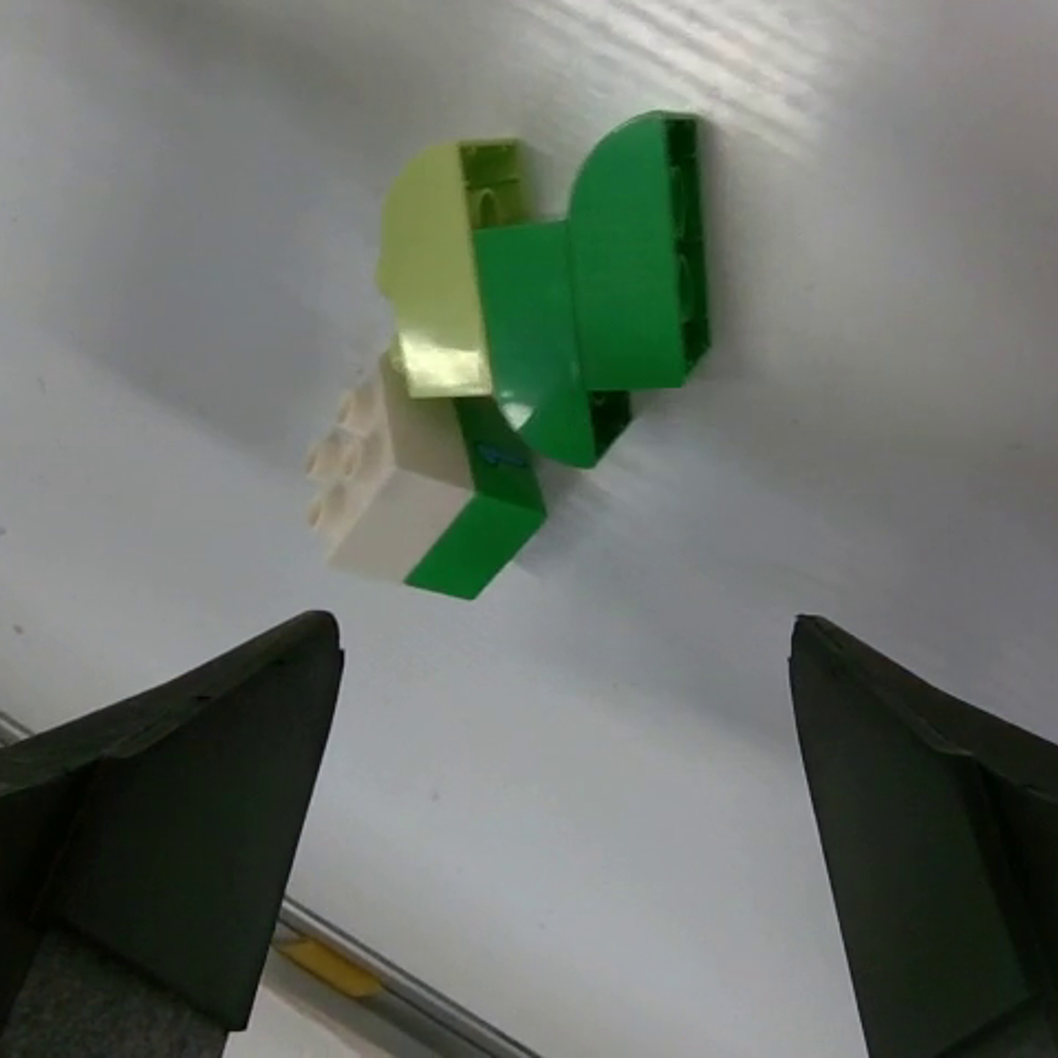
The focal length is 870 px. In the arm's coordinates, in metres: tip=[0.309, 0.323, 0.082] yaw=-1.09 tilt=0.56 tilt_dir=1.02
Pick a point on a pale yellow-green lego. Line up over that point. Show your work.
Pale yellow-green lego: at (455, 188)
Where the gripper would land: (655, 503)
Gap right in the picture ≈ -0.031 m
Gap up in the picture ≈ 0.070 m
Picture right, in the arm's axes = (cos(yaw), sin(yaw)) = (cos(-1.09), sin(-1.09)) = (0.462, -0.887)
Picture up, in the arm's axes = (-sin(yaw), cos(yaw)) = (0.887, 0.462)
Move = gap right × picture right + gap up × picture up = -0.031 × (0.462, -0.887) + 0.070 × (0.887, 0.462) = (0.048, 0.060) m
New position = tip + move = (0.309, 0.323) + (0.048, 0.060) = (0.357, 0.383) m
Length of the move = √(0.048² + 0.060²) = 0.077 m
Lined up before the move (within 0.02 m)? 0.077 ≥ 0.02, so no
